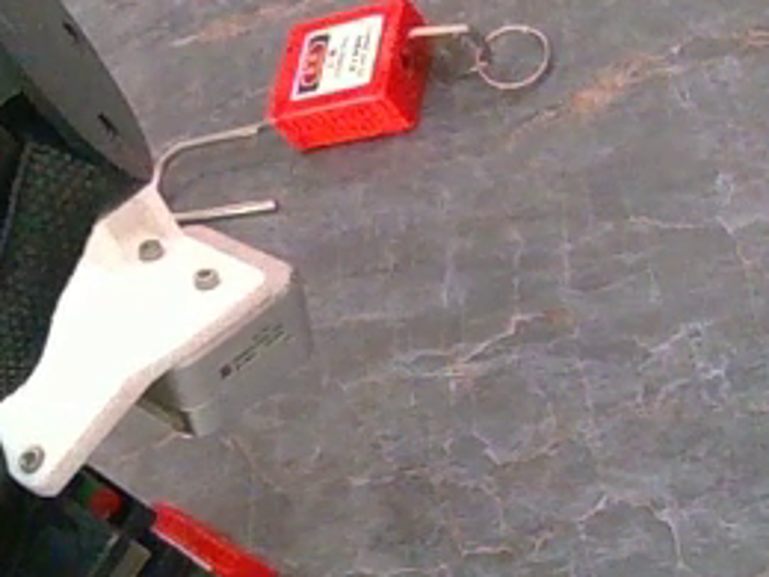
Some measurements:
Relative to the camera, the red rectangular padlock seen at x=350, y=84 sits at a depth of 14 in.
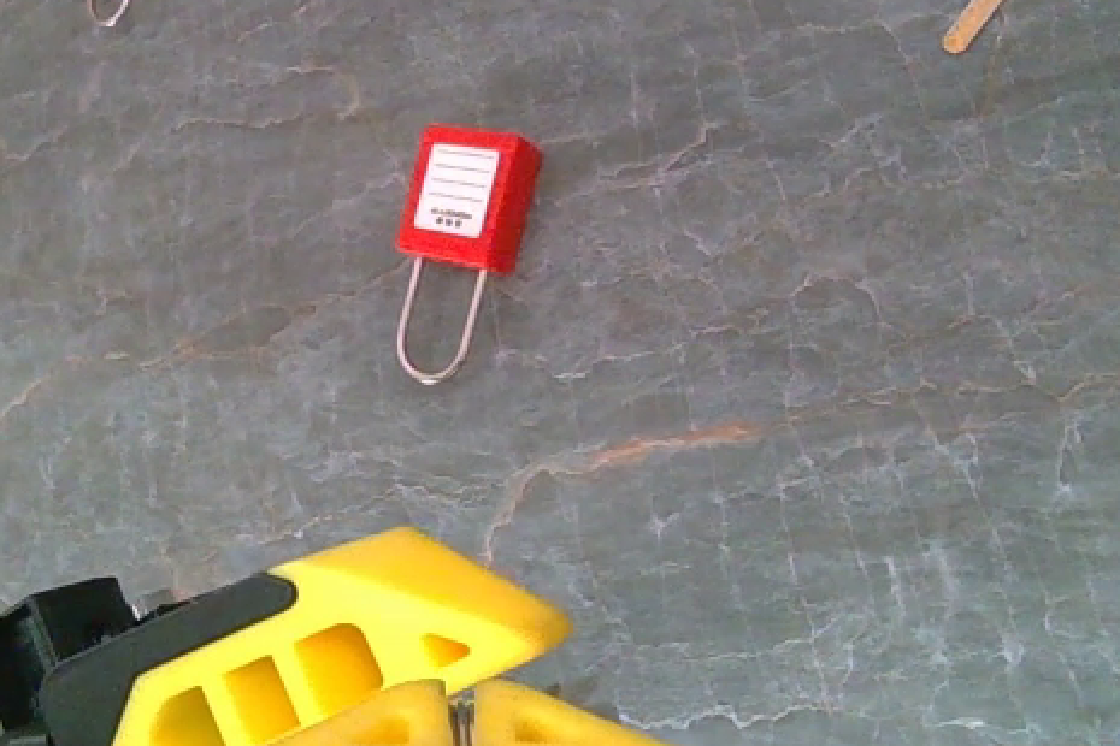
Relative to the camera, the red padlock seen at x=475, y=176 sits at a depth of 12 in.
